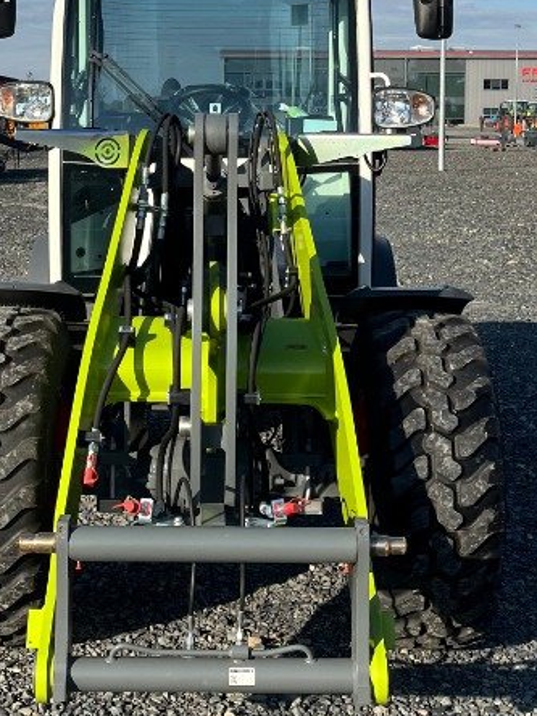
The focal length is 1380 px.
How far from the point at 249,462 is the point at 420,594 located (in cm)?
64

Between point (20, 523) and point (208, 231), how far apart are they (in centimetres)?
115

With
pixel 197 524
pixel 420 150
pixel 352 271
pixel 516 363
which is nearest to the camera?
pixel 197 524

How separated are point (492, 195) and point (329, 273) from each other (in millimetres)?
19957

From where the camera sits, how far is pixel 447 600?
14.0ft

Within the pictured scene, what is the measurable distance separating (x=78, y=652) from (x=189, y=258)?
4.28 feet

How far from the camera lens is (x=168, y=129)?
4530 mm

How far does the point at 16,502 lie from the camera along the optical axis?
4151 millimetres

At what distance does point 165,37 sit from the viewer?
5.69m

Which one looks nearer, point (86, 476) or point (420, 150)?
point (86, 476)

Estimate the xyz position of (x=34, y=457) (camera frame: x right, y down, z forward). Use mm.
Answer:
(-702, 292, 4183)

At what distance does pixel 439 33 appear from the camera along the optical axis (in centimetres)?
558

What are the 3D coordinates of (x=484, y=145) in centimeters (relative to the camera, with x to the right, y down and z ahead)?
(795, -780, 5027)

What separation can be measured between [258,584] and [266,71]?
2.10 m

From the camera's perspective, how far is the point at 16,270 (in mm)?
13659

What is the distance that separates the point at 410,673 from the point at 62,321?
63.0 inches

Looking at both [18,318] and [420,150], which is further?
[420,150]

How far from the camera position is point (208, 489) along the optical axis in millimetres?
4182

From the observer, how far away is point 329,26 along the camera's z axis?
223 inches

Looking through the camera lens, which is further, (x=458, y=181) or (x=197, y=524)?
(x=458, y=181)

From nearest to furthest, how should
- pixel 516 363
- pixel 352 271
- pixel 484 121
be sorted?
pixel 352 271, pixel 516 363, pixel 484 121

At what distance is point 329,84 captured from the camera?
5705 mm

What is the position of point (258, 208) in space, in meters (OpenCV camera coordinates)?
(-0.03, -0.51, 4.68)
